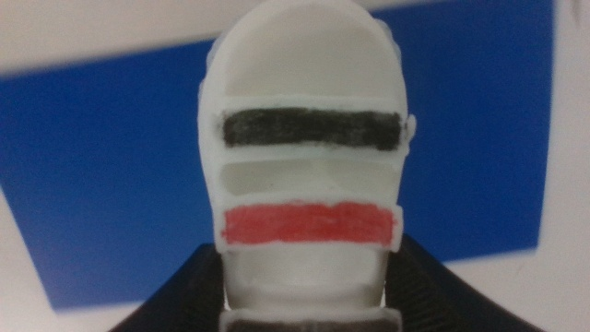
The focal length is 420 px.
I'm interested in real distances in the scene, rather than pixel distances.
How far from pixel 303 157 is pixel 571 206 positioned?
0.467 feet

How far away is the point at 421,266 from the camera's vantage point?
0.321ft

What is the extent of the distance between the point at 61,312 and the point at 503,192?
7.29 inches

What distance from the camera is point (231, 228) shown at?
0.092m

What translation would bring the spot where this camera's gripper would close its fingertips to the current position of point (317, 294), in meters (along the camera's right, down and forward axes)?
(0.001, -0.003, -0.028)

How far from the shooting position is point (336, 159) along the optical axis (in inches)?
3.67

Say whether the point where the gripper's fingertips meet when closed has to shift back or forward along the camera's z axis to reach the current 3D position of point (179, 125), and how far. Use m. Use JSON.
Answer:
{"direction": "forward", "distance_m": 0.032}

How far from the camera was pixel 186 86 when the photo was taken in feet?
0.483

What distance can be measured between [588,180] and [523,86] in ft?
0.174

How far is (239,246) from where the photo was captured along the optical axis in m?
0.092

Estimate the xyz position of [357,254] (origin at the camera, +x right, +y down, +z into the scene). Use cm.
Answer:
(1.4, 2.0, 9.4)

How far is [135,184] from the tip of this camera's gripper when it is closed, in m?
0.077

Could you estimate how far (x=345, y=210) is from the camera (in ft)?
0.302

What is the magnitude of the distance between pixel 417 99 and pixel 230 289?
4.00 inches

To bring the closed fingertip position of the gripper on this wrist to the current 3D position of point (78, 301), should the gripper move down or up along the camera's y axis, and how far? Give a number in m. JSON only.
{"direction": "down", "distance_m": 0.023}

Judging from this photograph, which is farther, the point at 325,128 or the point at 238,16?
the point at 238,16

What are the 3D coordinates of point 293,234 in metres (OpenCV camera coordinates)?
(0.000, 0.015, 0.091)

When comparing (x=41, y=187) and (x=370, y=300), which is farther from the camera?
(x=41, y=187)

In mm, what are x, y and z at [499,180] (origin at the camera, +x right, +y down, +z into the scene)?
(82, 6, 169)

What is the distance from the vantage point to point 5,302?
165 mm

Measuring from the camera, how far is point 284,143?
92 mm

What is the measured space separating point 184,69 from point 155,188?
4.6cm

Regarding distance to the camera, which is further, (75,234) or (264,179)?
(75,234)

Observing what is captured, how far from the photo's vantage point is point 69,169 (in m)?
0.151

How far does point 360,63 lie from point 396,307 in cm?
6.4
